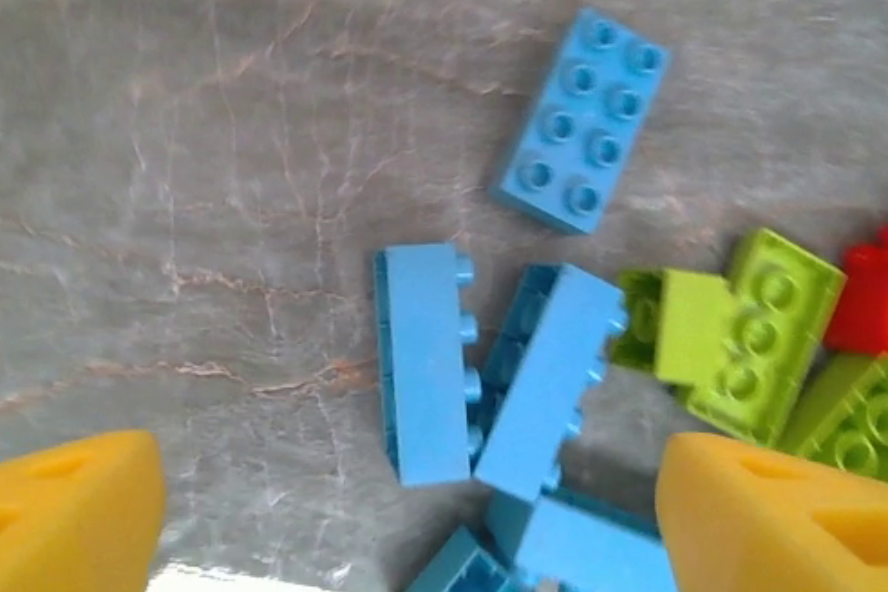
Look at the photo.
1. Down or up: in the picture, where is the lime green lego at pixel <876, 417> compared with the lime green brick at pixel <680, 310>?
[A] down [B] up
[A]
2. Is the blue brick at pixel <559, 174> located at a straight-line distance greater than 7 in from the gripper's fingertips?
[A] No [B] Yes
[A]
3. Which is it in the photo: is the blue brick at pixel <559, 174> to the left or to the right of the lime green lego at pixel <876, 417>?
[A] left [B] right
[A]
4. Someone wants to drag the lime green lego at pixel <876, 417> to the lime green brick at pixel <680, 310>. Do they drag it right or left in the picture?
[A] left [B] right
[A]
